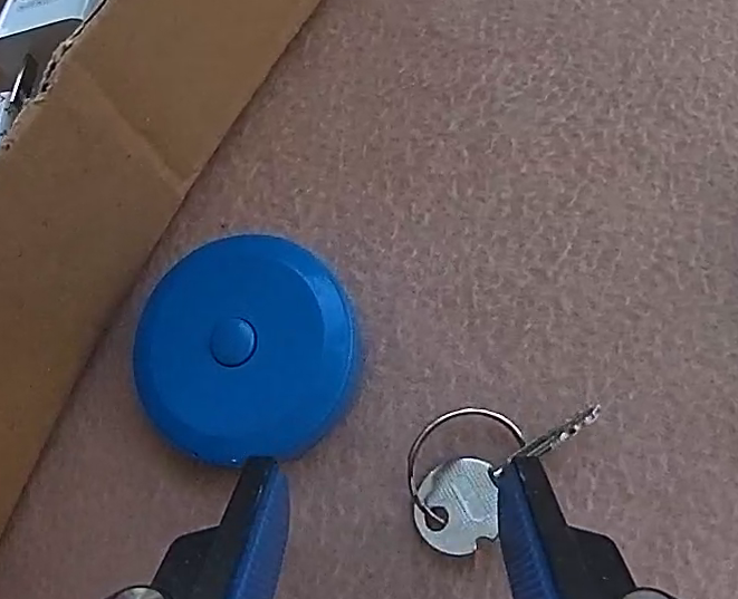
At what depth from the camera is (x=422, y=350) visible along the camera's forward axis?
145 millimetres

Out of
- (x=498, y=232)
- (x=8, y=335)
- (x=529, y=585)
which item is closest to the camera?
(x=529, y=585)

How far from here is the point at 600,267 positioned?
143mm

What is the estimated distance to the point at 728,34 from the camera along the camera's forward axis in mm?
156

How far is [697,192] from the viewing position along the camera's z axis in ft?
0.473

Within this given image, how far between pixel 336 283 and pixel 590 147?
6.7cm

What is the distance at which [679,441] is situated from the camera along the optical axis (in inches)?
5.08

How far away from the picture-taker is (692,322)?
0.136 m

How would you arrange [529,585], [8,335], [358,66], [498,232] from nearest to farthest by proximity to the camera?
1. [529,585]
2. [8,335]
3. [498,232]
4. [358,66]

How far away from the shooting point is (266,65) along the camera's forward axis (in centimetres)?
16.6

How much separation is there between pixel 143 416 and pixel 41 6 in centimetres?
11.1

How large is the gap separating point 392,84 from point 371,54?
0.038ft

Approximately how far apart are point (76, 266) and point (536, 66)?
0.117 metres

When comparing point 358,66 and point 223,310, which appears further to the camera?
point 358,66

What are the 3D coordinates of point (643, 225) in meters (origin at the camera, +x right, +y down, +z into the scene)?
(0.061, -0.016, 0.144)

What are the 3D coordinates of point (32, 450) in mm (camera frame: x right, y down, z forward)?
(-79, 35, 145)

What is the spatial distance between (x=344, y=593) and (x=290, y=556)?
1.4 cm

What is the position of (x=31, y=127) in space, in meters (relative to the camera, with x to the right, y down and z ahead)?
(-0.057, -0.029, 0.104)

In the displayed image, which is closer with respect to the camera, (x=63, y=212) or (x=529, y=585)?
(x=529, y=585)

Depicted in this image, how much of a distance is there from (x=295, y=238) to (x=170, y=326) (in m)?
0.036

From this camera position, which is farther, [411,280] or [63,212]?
[411,280]

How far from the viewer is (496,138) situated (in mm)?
157

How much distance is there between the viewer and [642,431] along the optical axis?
131mm
